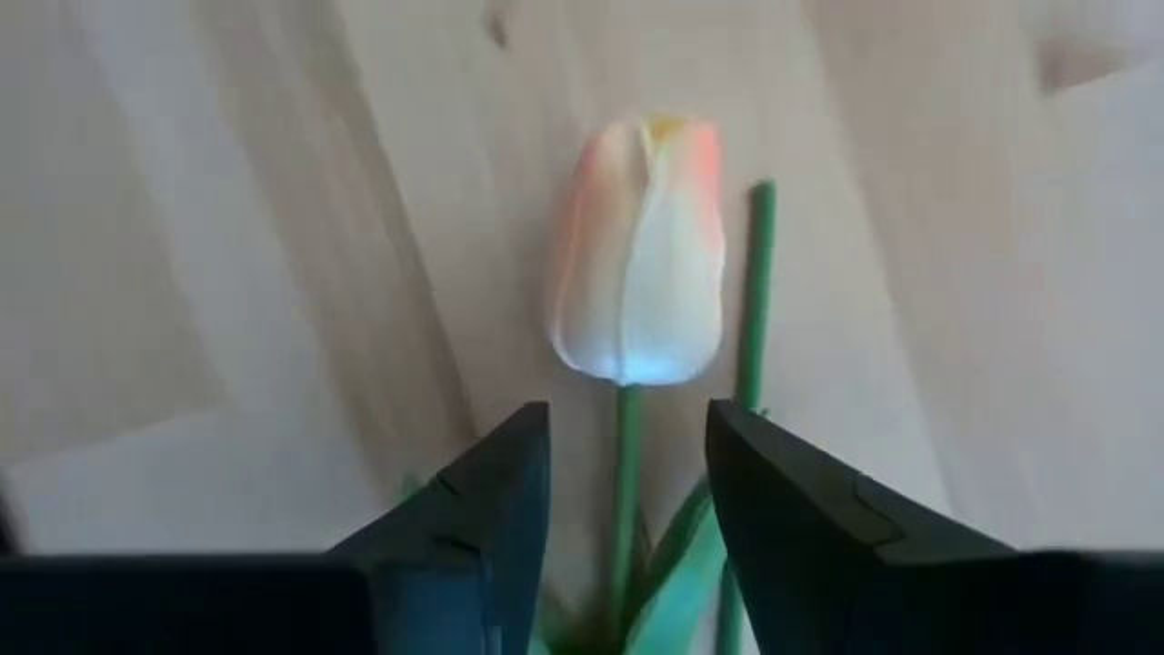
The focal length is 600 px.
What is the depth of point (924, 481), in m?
0.155
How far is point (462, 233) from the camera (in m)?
0.148
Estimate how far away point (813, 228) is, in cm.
15.2
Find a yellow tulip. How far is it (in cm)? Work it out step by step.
Location: (637, 264)
Edges: (636, 120), (636, 382)
Span in the image = 382 - 120 = 262 px
True span ≈ 5.3 cm
Depth = focal length * true span / span in the image = 600 * 5.3 / 262 = 12.1 cm
